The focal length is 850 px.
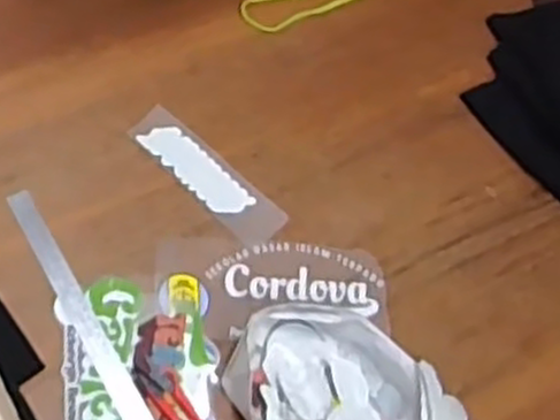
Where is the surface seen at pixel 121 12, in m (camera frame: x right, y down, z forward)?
(-0.203, -0.253, 1.054)

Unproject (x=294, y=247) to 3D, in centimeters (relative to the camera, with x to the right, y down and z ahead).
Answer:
(1.0, 3.8, 96.2)

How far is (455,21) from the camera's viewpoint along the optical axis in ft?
3.862

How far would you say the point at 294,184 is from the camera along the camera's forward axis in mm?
1004

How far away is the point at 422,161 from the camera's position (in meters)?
1.066

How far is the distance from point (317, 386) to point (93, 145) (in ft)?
1.144

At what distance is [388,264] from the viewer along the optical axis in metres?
0.984

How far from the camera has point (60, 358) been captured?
843mm

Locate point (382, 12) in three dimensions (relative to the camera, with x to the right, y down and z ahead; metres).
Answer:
(0.131, -0.267, 1.156)

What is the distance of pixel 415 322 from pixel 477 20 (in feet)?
1.497

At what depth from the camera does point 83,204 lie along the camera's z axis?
91.3cm

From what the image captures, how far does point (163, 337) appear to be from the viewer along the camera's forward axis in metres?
0.876

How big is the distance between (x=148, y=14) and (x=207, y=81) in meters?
0.122

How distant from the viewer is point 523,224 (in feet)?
3.466

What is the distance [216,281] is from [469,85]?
432mm

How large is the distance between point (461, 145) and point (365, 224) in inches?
6.94

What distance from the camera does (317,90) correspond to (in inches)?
42.34
